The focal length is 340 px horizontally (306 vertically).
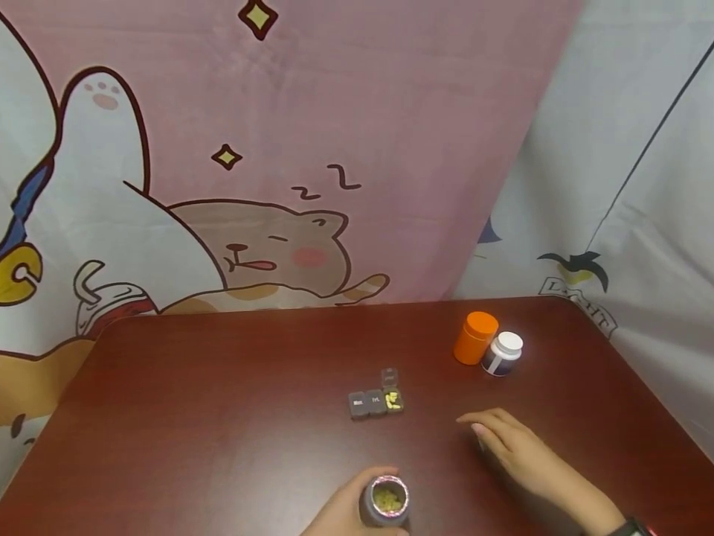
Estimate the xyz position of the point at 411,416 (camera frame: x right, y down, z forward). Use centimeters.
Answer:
(9.0, 27.2, 57.2)

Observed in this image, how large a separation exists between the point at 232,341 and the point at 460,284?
48.9 cm

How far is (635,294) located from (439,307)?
334 mm

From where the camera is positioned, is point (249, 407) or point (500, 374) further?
point (500, 374)

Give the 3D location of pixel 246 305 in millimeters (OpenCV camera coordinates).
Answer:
(-234, 89, 719)

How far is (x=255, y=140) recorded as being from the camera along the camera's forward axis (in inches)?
18.24

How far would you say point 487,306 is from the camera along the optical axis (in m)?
0.782

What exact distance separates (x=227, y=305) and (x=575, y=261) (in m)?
0.707

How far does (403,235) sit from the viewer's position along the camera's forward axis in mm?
613

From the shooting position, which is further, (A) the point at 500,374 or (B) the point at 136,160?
(A) the point at 500,374

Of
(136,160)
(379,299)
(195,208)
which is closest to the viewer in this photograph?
(136,160)

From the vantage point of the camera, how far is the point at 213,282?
2.159 ft

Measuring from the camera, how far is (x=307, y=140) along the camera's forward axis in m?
0.468

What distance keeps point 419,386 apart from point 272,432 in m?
0.261

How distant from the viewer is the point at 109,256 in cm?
59.7

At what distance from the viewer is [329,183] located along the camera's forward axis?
51.9 centimetres

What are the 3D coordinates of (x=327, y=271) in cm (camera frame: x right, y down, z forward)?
(-5.7, 0.8, 66.4)

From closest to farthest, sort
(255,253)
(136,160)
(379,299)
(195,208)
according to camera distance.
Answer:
(136,160), (195,208), (255,253), (379,299)

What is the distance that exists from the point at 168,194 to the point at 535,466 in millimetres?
623

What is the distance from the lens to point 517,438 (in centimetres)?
42.5

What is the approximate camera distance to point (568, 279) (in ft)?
2.410

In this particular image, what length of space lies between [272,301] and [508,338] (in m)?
0.454

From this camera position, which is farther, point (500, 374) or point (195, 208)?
point (500, 374)
